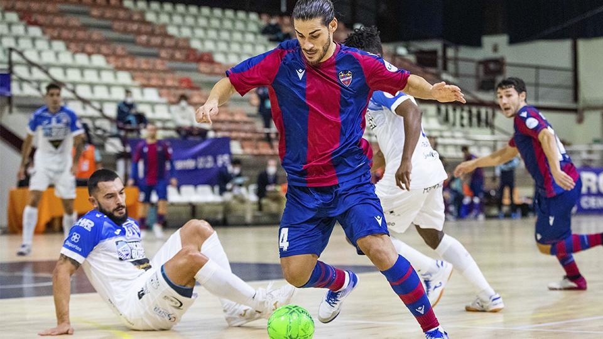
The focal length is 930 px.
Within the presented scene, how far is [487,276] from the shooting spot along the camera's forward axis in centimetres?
886

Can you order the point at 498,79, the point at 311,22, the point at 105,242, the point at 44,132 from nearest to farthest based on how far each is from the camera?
the point at 311,22, the point at 105,242, the point at 44,132, the point at 498,79

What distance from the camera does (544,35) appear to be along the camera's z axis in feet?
93.8

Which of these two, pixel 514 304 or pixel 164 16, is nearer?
pixel 514 304

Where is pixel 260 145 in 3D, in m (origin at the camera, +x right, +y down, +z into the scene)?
(-0.99, -0.58, 22.48)

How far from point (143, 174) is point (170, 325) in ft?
34.9

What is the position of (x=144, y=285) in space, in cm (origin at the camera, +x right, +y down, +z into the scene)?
(-92, 68, 547)

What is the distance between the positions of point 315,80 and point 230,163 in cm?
1507

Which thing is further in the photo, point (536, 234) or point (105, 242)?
point (536, 234)

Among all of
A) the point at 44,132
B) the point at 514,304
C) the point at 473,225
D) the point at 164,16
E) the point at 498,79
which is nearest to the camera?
the point at 514,304

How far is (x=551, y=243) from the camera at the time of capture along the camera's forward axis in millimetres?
7699

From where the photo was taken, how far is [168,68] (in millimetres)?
24312

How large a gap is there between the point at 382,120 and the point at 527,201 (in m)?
20.0

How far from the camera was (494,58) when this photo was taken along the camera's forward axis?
3247 cm

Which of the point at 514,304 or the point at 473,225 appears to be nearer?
the point at 514,304

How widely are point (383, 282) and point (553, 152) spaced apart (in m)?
2.11

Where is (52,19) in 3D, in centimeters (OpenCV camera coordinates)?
(-619, -374, 2320)

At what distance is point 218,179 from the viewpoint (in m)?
19.4

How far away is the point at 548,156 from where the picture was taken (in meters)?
7.07

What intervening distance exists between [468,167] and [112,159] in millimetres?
12980

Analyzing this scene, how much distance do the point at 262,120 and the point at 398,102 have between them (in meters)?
17.3

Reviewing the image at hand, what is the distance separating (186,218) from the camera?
1959cm

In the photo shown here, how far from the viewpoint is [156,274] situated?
211 inches
